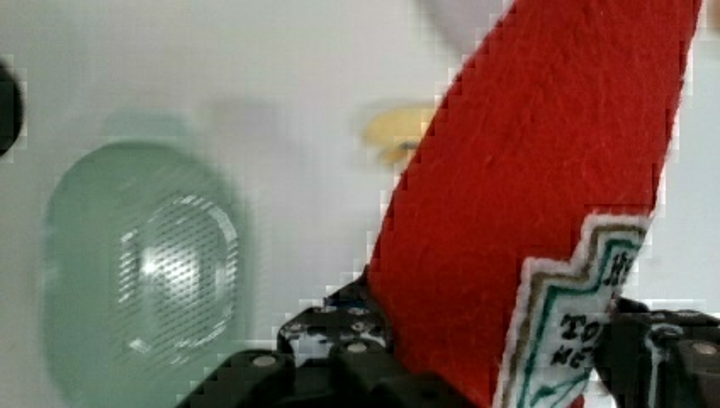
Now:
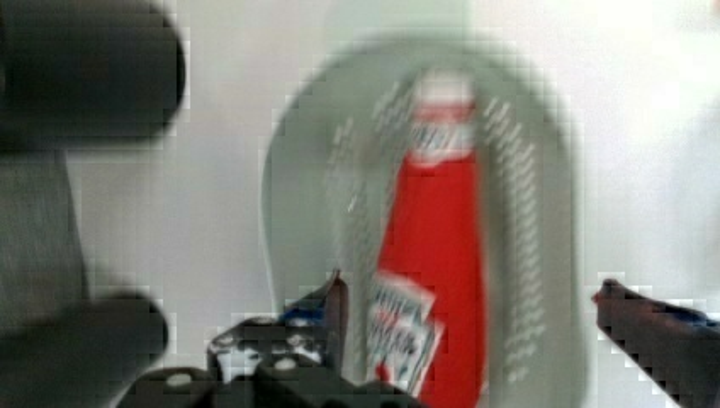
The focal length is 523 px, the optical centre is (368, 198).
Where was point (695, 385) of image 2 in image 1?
on the gripper
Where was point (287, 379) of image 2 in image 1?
on the gripper
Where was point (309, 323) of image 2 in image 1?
on the gripper
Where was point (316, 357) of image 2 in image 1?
on the gripper
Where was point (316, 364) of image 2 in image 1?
on the gripper
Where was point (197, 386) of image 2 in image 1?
on the gripper
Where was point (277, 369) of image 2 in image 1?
on the gripper
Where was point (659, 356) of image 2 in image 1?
on the gripper
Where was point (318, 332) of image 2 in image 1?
on the gripper
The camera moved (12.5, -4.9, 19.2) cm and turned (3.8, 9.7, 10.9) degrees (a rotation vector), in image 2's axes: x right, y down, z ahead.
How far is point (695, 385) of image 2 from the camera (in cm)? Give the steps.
In image 1: it moves with the camera, so can't triangulate
Depth ≈ 12.1 cm
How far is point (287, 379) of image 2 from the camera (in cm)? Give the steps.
In image 1: it moves with the camera, so can't triangulate
Depth ≈ 9.6 cm
